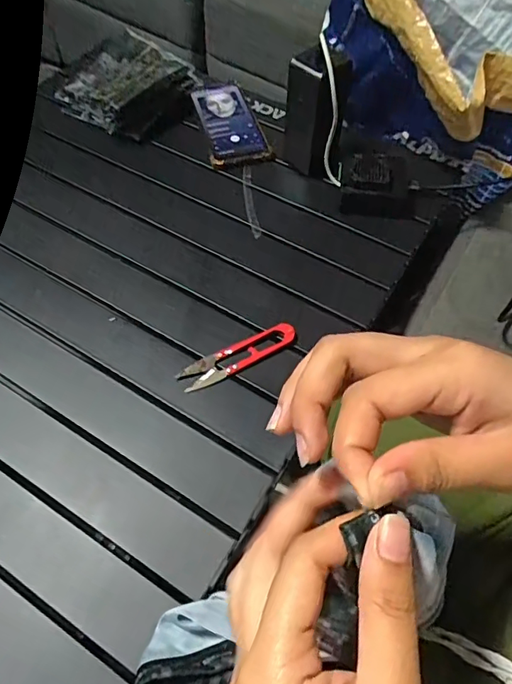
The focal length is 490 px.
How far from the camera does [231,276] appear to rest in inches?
20.66

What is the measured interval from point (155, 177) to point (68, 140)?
14.7cm

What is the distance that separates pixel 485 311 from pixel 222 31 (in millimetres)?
877

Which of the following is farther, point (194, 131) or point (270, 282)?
point (194, 131)

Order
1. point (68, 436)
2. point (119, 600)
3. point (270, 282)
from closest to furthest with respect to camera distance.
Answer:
point (119, 600)
point (68, 436)
point (270, 282)

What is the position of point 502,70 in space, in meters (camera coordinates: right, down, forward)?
(0.266, -0.292, 0.524)

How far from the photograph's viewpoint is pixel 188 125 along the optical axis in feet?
2.178

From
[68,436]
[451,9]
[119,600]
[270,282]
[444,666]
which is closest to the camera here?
[444,666]

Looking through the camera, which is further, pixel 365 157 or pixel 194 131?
pixel 194 131

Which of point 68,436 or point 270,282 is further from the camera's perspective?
point 270,282

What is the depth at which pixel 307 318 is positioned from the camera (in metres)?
0.496

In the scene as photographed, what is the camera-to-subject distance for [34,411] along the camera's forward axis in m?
0.440

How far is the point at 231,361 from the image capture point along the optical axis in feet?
1.527

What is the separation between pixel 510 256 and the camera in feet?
1.958

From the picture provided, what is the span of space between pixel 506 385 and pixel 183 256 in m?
0.416

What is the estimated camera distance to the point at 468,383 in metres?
0.174

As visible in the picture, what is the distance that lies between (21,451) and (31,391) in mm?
58

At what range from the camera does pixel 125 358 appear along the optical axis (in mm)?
470

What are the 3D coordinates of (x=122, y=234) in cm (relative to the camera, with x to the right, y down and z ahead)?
(-15.1, -12.2, 55.1)

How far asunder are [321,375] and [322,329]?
1.005 feet

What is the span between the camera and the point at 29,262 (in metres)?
0.533

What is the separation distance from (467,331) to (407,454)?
426 mm

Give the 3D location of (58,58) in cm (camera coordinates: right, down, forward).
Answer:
(-59.5, -85.0, 146.2)
